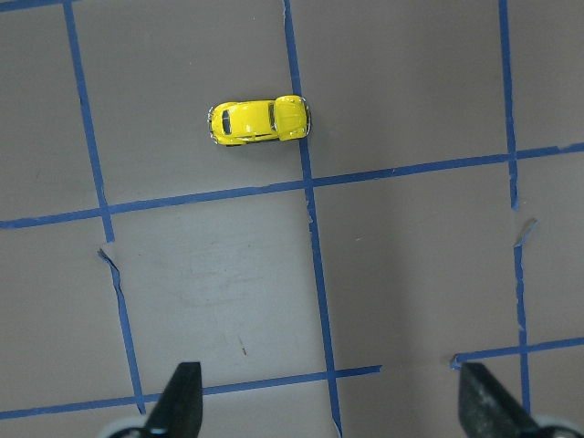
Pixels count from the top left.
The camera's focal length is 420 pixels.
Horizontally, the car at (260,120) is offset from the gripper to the left.
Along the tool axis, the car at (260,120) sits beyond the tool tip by 30.7 centimetres.
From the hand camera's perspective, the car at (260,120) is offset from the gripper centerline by 13.0 centimetres up.
